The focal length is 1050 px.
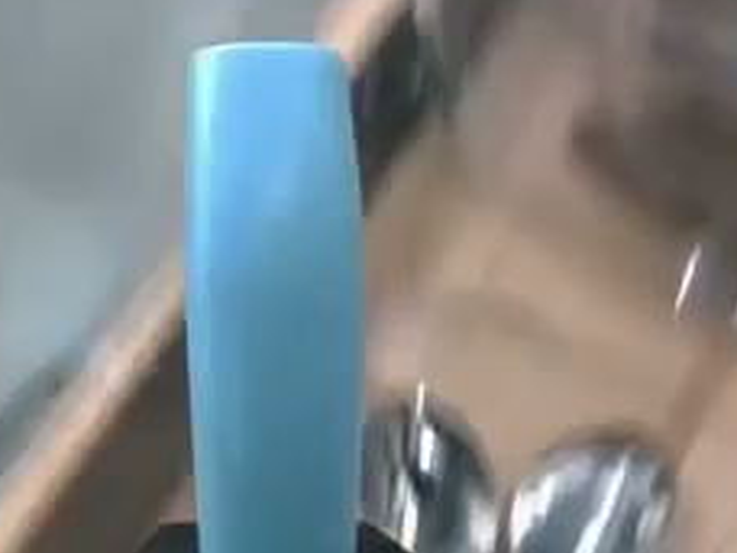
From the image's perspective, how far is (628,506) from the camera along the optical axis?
229mm

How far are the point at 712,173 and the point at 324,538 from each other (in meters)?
0.20

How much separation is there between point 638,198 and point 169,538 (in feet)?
0.62

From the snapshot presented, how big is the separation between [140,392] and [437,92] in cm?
10.9

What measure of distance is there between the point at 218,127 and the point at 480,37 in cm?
20.6

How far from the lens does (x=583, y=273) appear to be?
0.840ft

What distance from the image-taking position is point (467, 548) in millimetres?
225

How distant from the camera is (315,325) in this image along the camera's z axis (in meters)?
0.08

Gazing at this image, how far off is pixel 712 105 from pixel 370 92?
0.08 metres

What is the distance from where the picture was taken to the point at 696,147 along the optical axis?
0.863ft

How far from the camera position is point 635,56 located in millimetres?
273

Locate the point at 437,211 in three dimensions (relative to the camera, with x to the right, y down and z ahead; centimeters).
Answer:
(1.6, -1.5, 26.7)

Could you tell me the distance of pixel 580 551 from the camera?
224 millimetres

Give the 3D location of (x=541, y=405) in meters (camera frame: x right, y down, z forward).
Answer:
(0.037, 0.029, 0.242)

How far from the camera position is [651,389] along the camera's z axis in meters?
0.24

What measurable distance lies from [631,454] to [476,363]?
0.04m

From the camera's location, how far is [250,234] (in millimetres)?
82

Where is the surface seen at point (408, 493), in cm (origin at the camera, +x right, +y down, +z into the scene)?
(0.8, 4.7, 22.8)
